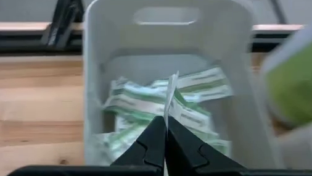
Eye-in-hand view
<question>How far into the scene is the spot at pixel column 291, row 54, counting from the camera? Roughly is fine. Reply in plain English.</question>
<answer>The camera is 197 millimetres from the spot at pixel column 291, row 54.</answer>
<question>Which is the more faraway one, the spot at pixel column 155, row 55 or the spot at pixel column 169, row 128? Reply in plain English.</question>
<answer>The spot at pixel column 155, row 55 is the farther one.</answer>
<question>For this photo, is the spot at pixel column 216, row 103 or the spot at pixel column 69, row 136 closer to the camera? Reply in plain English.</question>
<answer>The spot at pixel column 69, row 136.</answer>
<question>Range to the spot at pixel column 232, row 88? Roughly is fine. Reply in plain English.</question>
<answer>Somewhere near 196 millimetres.</answer>
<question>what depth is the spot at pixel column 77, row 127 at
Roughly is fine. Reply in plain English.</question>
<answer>It's 187 millimetres away.</answer>
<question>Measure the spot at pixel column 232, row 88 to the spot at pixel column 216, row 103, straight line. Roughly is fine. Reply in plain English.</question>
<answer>Close to 25 millimetres.</answer>
